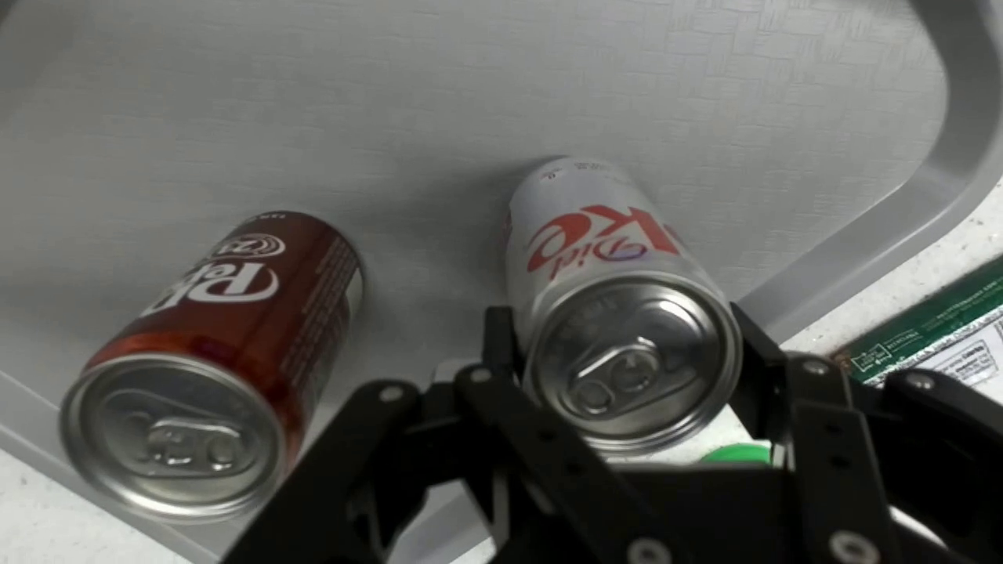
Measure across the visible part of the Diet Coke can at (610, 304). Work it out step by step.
Physical span ≈ 5.3 cm
Edges: (523, 374), (683, 248)
Span in pixels = sqrt((683 - 523)^2 + (374 - 248)^2) = 204 px
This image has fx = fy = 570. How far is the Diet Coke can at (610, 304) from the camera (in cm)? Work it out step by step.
Distance = focal length * physical span / span in pixels = 570 * 5.3 / 204 = 14.8 cm
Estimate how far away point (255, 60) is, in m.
0.204
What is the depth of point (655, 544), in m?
0.069
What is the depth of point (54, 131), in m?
0.212
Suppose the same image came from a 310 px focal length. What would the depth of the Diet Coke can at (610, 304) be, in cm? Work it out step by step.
Distance = focal length * physical span / span in pixels = 310 * 5.3 / 204 = 8.1 cm
